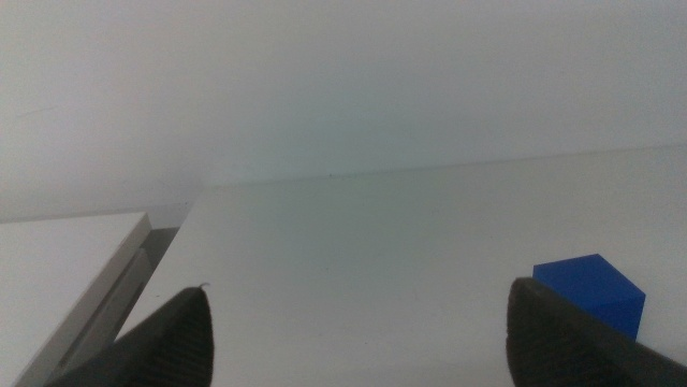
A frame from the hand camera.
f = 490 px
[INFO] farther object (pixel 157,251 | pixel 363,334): pixel 157,251
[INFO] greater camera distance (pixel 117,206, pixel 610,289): pixel 117,206
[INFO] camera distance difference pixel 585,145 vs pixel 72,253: 10.3 centimetres
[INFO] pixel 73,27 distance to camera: 56.4 centimetres
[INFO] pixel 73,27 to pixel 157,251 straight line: 27.6 centimetres
